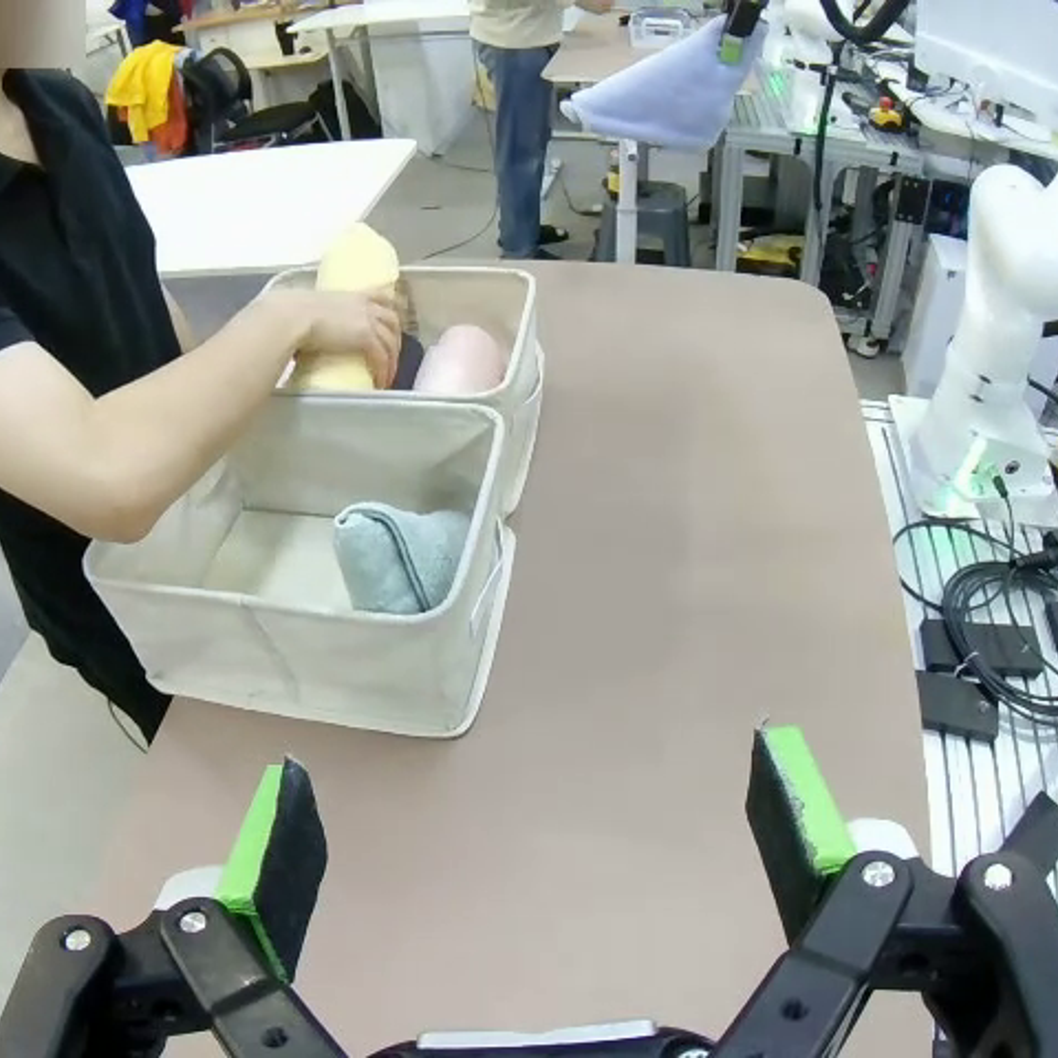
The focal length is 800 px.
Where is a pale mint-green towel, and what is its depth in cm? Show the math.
Position in the image: (400, 556)
Edges: (394, 613), (403, 512)
Size in pixels = sqrt((403 - 394)**2 + (613 - 512)**2) = 101 px
Actual size ~ 6.4 cm
Distance from the camera = focal length * actual size / size in pixels = 800 * 6.4 / 101 = 50.7 cm
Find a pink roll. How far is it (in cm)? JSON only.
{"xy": [468, 362], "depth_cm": 76.9}
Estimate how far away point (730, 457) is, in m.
0.759
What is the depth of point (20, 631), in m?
1.842
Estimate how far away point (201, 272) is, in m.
1.187
